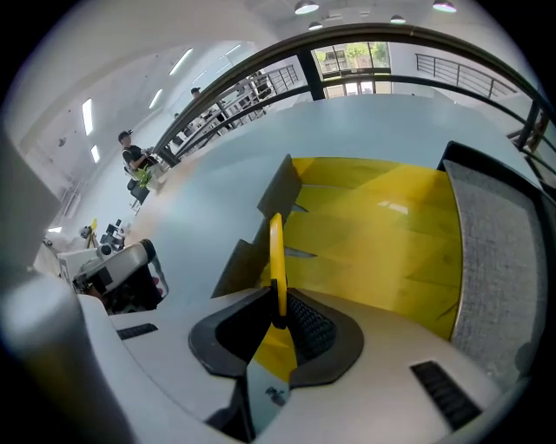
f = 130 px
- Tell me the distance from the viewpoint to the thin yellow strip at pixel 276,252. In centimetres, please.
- About 11.0 cm from the camera.
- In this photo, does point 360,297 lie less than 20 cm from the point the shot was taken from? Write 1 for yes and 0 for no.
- 1
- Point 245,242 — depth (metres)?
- Roughly 0.129 m.
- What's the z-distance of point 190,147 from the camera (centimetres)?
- Looks like 101.7 cm.
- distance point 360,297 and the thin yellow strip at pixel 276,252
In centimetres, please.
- They're about 9.5 cm apart.
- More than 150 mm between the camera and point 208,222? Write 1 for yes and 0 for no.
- 1
